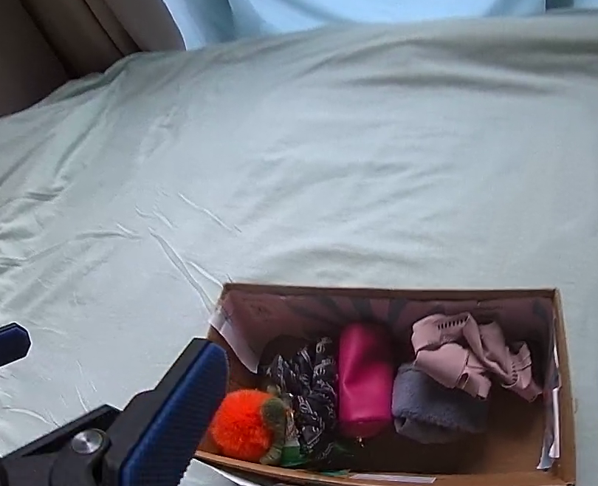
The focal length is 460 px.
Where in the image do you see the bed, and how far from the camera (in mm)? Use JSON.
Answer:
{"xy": [410, 171], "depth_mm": 579}

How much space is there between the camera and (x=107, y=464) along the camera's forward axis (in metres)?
0.076

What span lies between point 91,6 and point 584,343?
4.233 ft

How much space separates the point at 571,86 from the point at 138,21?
42.01 inches

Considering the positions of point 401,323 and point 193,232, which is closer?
point 401,323

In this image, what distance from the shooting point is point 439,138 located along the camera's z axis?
59.4cm

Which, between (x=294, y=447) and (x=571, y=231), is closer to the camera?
(x=294, y=447)

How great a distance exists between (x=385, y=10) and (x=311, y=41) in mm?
306

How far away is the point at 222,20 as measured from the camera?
119.5 cm

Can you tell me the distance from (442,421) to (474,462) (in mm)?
70

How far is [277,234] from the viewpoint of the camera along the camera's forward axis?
0.595 m

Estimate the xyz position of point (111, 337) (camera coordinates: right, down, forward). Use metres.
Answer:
(-0.271, 0.133, 0.598)

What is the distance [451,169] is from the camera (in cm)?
55.7

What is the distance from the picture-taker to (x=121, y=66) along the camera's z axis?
42.48 inches

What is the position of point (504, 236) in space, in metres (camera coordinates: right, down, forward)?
(0.231, -0.006, 0.475)

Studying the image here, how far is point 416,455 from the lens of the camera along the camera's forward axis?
376 mm

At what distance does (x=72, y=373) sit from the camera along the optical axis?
23.18 inches

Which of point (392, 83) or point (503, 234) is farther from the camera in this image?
point (392, 83)
